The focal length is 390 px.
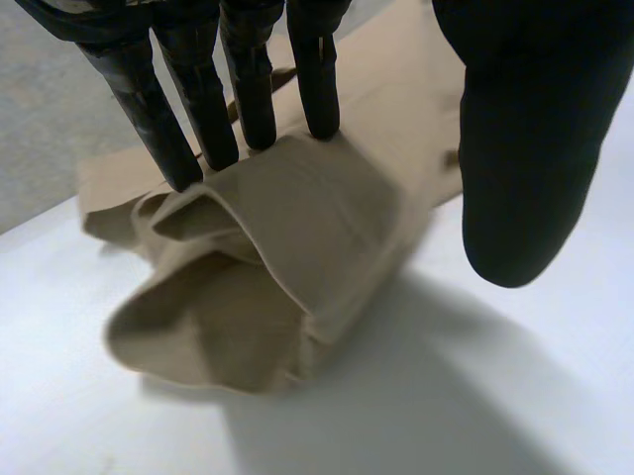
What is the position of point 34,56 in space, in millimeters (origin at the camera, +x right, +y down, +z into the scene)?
(-388, -252, 527)

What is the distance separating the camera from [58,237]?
1.374 feet

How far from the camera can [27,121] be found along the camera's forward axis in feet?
1.803

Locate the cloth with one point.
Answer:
(298,257)

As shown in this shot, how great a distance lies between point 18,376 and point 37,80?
0.500m

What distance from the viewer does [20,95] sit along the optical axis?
0.536 meters

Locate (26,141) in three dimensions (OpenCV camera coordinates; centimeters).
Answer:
(-42.2, -14.5, 55.7)

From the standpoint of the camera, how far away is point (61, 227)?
45.6 cm

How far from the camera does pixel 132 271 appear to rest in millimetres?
267

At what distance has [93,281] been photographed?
281 millimetres

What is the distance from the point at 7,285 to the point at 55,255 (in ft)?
0.152

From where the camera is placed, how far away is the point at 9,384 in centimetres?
20.4

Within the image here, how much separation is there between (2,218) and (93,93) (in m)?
0.232

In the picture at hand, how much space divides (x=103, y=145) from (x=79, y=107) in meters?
0.061

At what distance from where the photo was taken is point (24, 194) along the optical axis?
0.578 m
